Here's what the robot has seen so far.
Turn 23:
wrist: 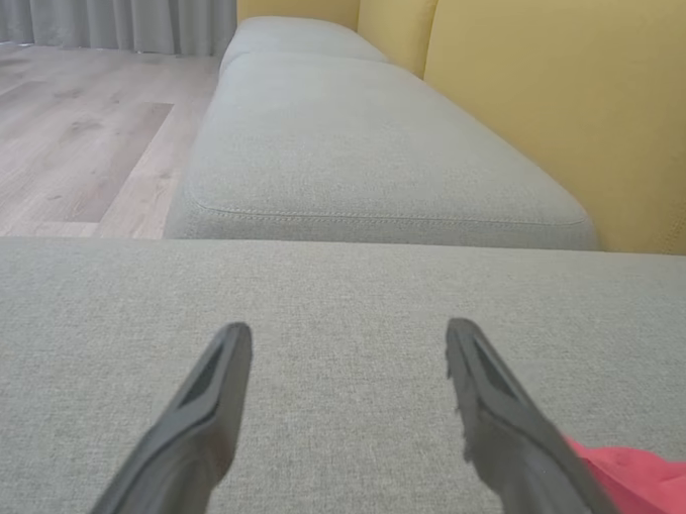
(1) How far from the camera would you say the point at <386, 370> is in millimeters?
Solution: 276 mm.
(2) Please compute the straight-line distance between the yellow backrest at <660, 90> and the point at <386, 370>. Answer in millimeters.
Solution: 586 mm.
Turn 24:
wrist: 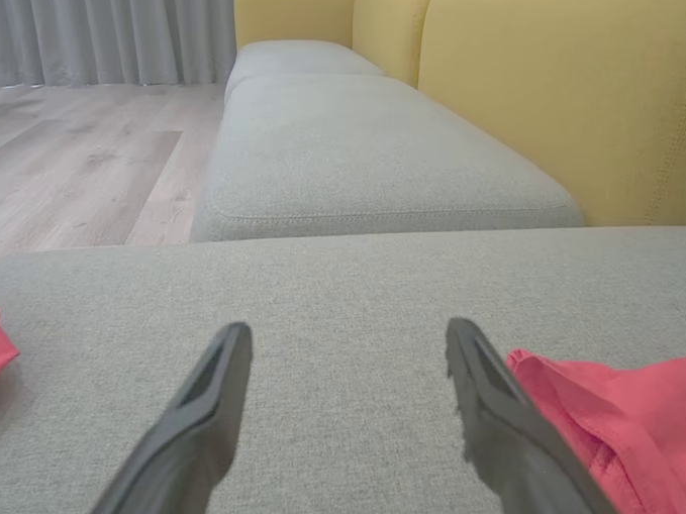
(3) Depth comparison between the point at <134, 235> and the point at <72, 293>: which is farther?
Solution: The point at <134, 235>.
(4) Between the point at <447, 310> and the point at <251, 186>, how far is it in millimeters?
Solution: 416 mm.
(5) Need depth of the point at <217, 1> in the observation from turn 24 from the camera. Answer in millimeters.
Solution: 3469 mm.
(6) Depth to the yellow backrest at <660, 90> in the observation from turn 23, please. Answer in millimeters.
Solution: 628 mm.
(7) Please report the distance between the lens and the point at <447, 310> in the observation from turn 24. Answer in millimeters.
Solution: 357 mm.
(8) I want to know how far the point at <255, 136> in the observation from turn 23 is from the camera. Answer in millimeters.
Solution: 727 mm.
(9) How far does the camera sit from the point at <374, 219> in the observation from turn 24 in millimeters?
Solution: 657 mm.
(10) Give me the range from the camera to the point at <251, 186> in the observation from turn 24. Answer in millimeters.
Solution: 694 mm.
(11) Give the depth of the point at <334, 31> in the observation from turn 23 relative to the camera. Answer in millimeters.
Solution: 2245 mm.
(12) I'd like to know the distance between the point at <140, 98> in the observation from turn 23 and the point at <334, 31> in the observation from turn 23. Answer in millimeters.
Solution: 946 mm.
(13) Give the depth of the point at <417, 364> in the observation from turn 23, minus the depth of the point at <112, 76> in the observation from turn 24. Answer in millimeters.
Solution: -3276 mm.
